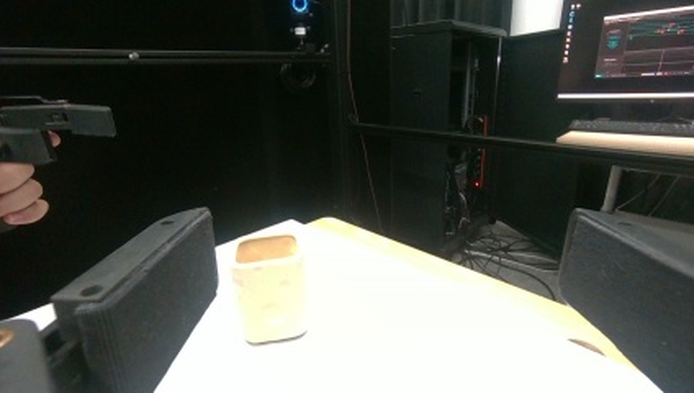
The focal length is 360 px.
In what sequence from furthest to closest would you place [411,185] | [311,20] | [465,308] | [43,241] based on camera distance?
[411,185] → [311,20] → [43,241] → [465,308]

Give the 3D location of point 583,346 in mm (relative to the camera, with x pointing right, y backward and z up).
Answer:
(273, -407, -173)

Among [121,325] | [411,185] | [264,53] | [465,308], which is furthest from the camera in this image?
[411,185]

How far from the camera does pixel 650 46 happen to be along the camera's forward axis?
1.217m

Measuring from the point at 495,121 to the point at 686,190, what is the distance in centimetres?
89.0

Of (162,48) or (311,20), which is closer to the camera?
(162,48)

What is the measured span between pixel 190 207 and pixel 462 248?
1429mm

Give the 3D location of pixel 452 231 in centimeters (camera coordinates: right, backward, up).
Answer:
(57.1, -191.9, -19.1)

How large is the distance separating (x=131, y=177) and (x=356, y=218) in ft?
3.171

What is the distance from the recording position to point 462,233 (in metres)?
1.969

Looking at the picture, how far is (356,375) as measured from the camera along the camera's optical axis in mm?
367

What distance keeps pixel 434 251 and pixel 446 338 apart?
143.7cm

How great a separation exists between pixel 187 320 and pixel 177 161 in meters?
1.257

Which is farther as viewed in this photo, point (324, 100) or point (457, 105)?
point (457, 105)

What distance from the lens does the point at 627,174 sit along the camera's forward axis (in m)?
1.675

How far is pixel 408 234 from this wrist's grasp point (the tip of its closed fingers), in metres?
1.702

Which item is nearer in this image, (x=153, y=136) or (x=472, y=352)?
(x=472, y=352)

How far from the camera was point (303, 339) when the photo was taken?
1.381 ft

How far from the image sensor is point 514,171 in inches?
78.78

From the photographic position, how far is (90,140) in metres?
1.029

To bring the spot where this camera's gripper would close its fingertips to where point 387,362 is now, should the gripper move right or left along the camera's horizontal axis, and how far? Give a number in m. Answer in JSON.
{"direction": "right", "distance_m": 0.035}

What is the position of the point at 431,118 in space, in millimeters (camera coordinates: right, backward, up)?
(385, -1621, 353)

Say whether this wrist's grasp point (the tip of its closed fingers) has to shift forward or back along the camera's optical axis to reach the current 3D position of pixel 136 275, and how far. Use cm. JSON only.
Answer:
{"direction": "back", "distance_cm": 4.4}

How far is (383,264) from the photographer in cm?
59.2

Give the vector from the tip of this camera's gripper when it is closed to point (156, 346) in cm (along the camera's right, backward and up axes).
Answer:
(-4.8, 4.0, -2.4)

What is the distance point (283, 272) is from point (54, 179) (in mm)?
961

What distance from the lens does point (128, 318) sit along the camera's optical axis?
2.54 inches
